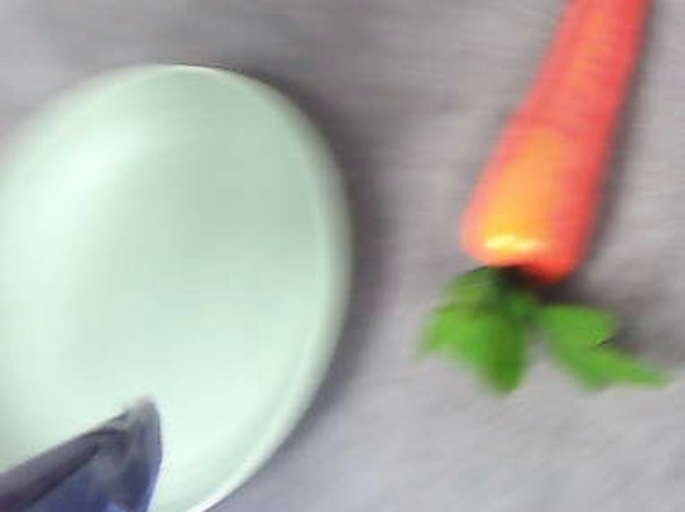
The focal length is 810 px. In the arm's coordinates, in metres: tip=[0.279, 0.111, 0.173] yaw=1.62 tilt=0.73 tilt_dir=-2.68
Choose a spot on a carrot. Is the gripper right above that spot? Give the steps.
Carrot: at (528, 222)
Where the gripper would land: (595, 472)
Offset right in the picture ≈ -0.012 m
Offset up in the picture ≈ 0.079 m
Picture right, in the arm's axes = (cos(yaw), sin(yaw)) = (cos(1.62), sin(1.62)) = (-0.049, 0.999)
Picture up, in the arm's axes = (-sin(yaw), cos(yaw)) = (-0.999, -0.049)
Move = offset right × picture right + offset up × picture up = -0.012 × (-0.049, 0.999) + 0.079 × (-0.999, -0.049) = (-0.078, -0.016) m
Target = tip + move = (0.279, 0.111) + (-0.078, -0.016) = (0.201, 0.095) m
Distance to move = √((-0.078)² + (-0.016)²) = 0.080 m
Lined up (within 0.02 m)? 0.080 ≥ 0.02, so no
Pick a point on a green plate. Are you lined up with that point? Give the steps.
Green plate: at (153, 246)
Where the gripper would land: (595, 472)
Offset right in the picture ≈ -0.193 m
Offset up in the picture ≈ 0.099 m
Picture right, in the arm's axes = (cos(yaw), sin(yaw)) = (cos(1.62), sin(1.62)) = (-0.049, 0.999)
Picture up, in the arm's axes = (-sin(yaw), cos(yaw)) = (-0.999, -0.049)
Move = offset right × picture right + offset up × picture up = -0.193 × (-0.049, 0.999) + 0.099 × (-0.999, -0.049) = (-0.089, -0.198) m
Target = tip + move = (0.279, 0.111) + (-0.089, -0.198) = (0.190, -0.087) m
Distance to move = √((-0.089)² + (-0.198)²) = 0.217 m
Lined up (within 0.02 m)? 0.217 ≥ 0.02, so no
